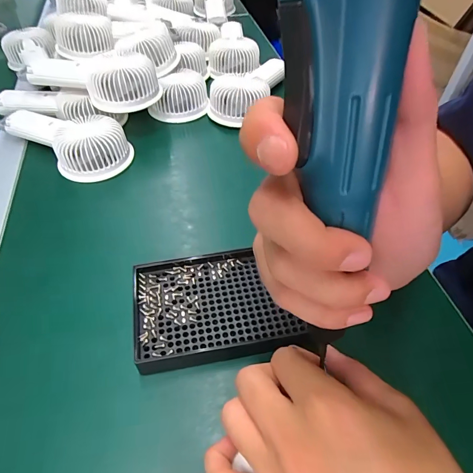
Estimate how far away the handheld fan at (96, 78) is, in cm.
43.6
